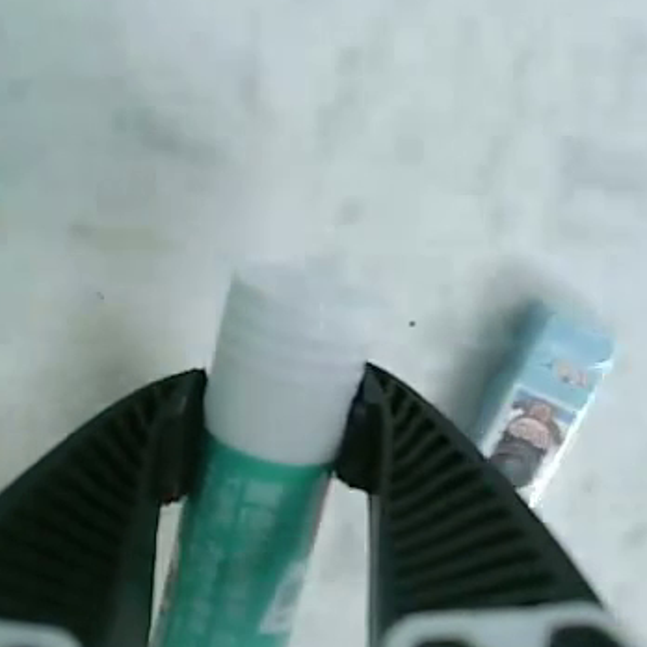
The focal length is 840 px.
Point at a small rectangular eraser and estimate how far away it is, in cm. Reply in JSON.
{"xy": [540, 400], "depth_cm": 15.9}
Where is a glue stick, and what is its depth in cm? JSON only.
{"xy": [270, 367], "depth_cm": 12.2}
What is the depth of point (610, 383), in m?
0.17
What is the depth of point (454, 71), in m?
0.17
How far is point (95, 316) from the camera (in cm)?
18.3
